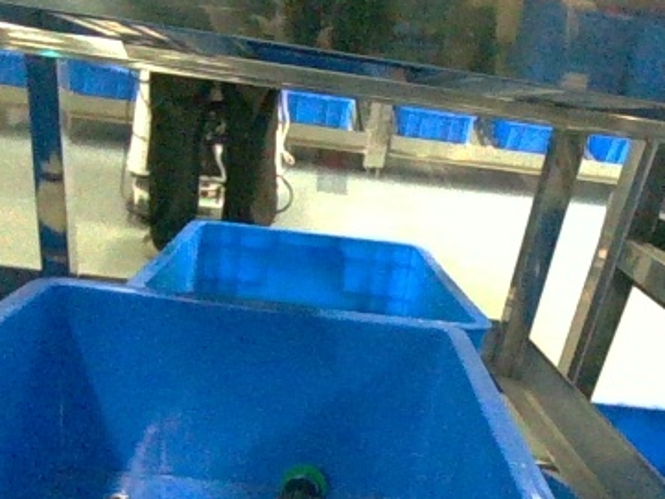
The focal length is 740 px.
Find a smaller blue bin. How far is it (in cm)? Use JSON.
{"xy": [225, 262], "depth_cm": 104.1}
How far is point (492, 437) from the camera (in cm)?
44.5
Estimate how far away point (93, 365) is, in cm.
62.4
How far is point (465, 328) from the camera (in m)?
0.668
